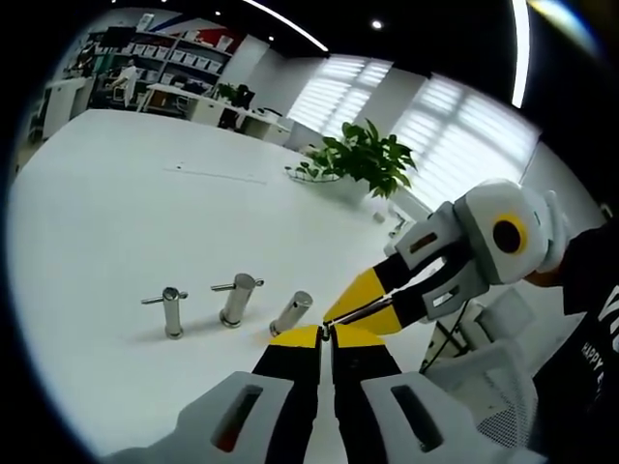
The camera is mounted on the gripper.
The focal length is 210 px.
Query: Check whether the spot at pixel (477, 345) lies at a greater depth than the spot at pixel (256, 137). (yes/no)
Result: No.
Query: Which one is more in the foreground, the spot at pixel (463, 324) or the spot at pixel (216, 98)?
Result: In the comparison between the spot at pixel (463, 324) and the spot at pixel (216, 98), the closer to the camera is the spot at pixel (463, 324).
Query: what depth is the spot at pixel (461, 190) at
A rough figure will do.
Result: In this image, the depth of the spot at pixel (461, 190) is roughly 1.9 m.
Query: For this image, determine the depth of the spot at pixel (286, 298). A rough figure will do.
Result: From the viewpoint of this photo, the spot at pixel (286, 298) is 0.3 m away.
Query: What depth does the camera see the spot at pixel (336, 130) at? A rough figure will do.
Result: From where the picture was taken, the spot at pixel (336, 130) is about 3.1 m away.
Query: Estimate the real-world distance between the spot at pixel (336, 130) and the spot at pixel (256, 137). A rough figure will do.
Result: Measured in 3D, the distance from the spot at pixel (336, 130) to the spot at pixel (256, 137) is 1.3 m.
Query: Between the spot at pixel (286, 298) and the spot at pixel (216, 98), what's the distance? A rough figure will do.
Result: Measured in 3D, the distance from the spot at pixel (286, 298) to the spot at pixel (216, 98) is 3.5 m.
